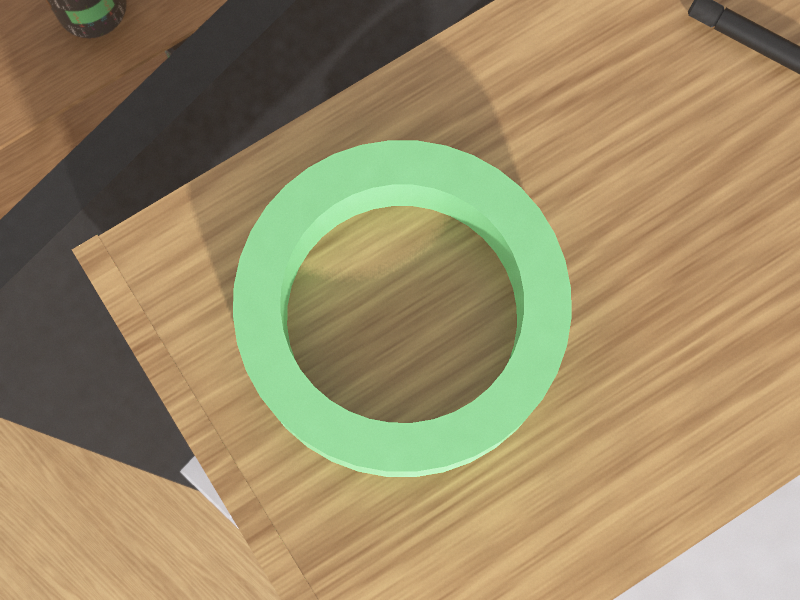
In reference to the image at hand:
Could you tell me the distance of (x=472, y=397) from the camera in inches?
15.93

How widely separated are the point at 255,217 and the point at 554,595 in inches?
6.19

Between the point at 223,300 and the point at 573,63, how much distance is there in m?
0.145

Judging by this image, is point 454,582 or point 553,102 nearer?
point 454,582

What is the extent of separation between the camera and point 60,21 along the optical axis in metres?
1.204

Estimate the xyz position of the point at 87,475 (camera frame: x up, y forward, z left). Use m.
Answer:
(-0.227, 1.604, 0.403)

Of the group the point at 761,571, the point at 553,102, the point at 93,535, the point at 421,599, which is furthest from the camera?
the point at 93,535

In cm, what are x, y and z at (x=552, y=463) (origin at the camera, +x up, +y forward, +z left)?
(-5.3, 40.0, -4.9)

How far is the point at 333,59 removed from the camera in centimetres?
58.1

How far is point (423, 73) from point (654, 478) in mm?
157

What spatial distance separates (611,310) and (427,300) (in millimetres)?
61

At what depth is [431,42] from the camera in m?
0.430

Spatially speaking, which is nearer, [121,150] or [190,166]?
[121,150]

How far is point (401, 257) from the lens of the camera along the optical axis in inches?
16.32

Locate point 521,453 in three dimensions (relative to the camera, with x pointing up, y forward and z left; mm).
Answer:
(-50, 401, -39)

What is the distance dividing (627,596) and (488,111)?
0.652 m

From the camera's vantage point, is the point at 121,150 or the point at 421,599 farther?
the point at 121,150

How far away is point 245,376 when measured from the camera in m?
0.406

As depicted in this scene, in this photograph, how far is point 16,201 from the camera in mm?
1432

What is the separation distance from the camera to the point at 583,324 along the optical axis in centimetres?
41.0

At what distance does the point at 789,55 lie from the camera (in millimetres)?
421

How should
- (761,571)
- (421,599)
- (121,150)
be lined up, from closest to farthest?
1. (421,599)
2. (121,150)
3. (761,571)

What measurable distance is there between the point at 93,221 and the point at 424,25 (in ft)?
0.785
